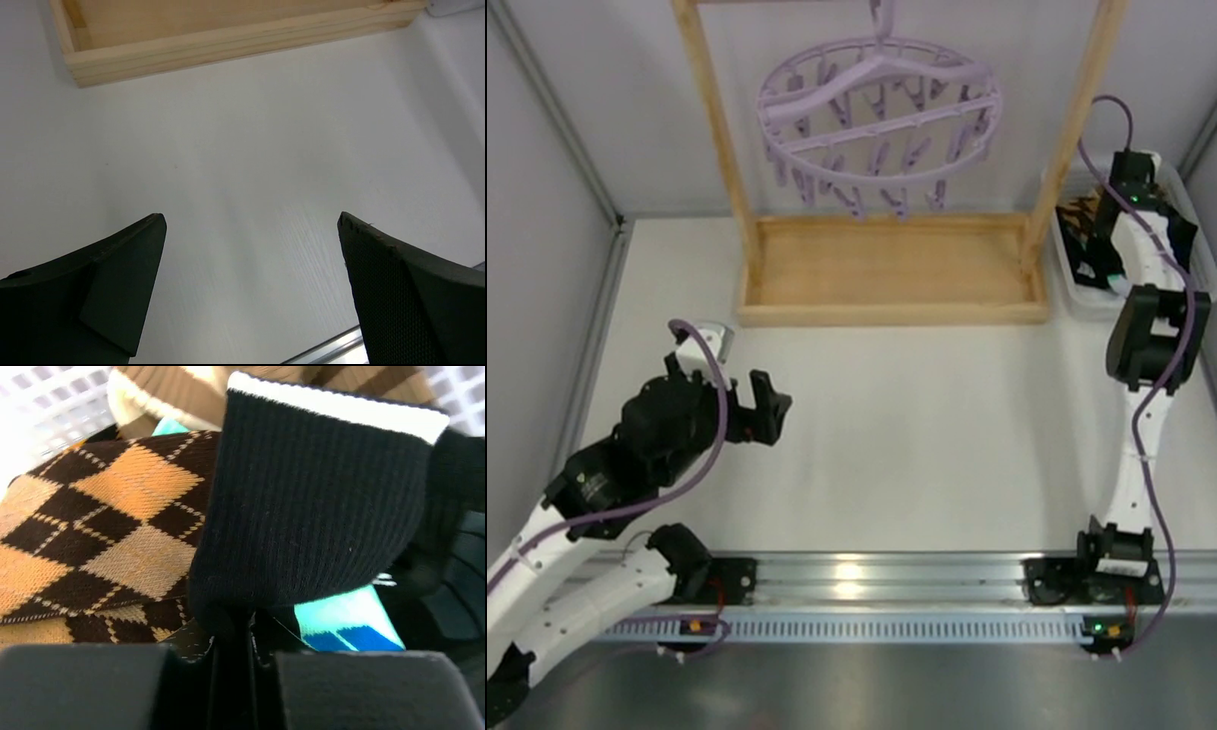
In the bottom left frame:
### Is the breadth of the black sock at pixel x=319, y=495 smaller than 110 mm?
Yep.

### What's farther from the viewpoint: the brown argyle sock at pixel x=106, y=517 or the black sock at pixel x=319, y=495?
The brown argyle sock is further.

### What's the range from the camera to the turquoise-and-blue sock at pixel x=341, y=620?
11.1 cm.

